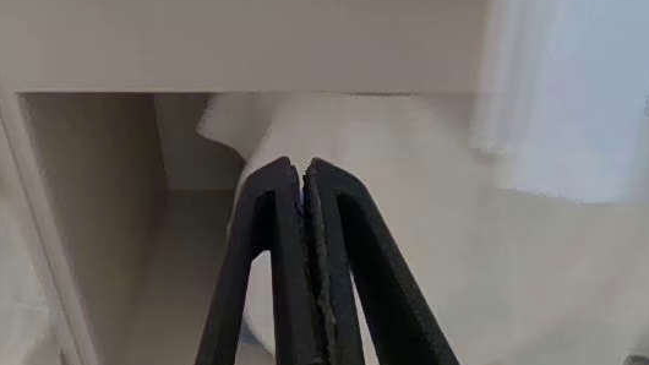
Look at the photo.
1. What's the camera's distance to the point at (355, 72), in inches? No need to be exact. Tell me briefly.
The distance between the lens and the point at (355, 72) is 21 in.
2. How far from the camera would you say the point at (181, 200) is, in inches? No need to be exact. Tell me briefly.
The point at (181, 200) is at a depth of 40 in.
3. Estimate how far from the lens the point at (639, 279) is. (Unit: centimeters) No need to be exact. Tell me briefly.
The point at (639, 279) is at a depth of 77 cm.
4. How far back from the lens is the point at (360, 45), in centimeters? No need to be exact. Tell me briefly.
The point at (360, 45) is at a depth of 52 cm.
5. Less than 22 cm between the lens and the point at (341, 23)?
no
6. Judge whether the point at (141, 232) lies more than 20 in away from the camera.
yes
